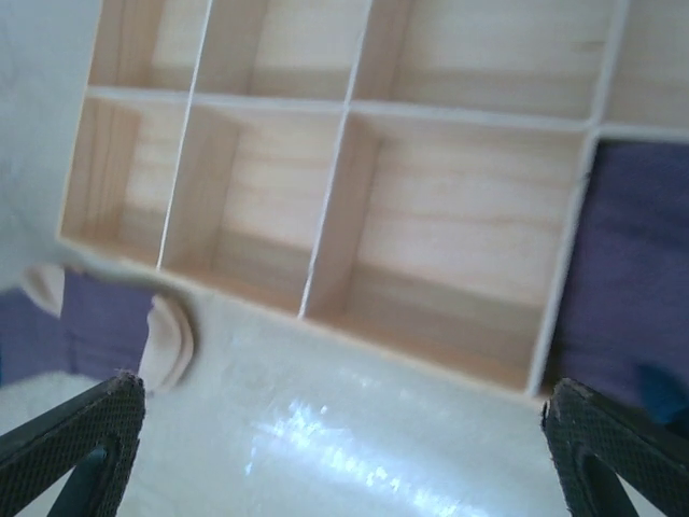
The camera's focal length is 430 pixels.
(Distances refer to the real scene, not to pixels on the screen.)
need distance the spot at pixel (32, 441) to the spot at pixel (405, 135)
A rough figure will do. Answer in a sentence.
The real-world distance between the spot at pixel (32, 441) and the spot at pixel (405, 135) is approximately 8in.

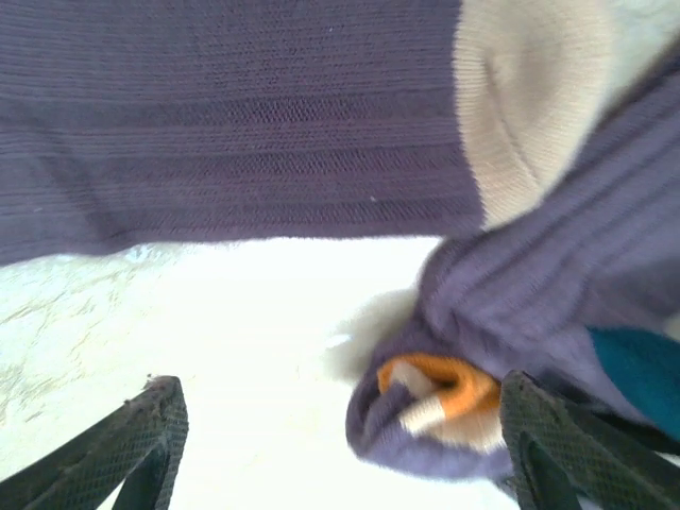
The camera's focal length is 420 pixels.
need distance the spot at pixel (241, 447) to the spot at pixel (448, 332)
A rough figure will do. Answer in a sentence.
The real-world distance between the spot at pixel (241, 447) and the spot at pixel (448, 332) is approximately 4in.

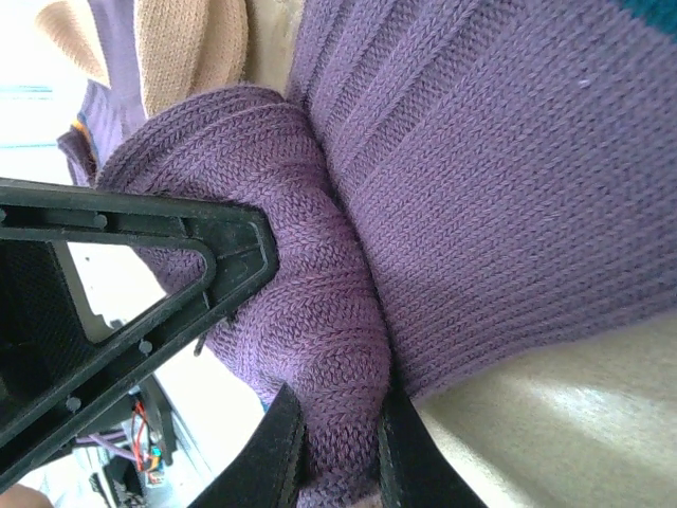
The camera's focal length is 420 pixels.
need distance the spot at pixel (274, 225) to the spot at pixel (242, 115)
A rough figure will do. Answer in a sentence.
The real-world distance between the spot at pixel (274, 225) and the spot at pixel (242, 115) is approximately 1in.

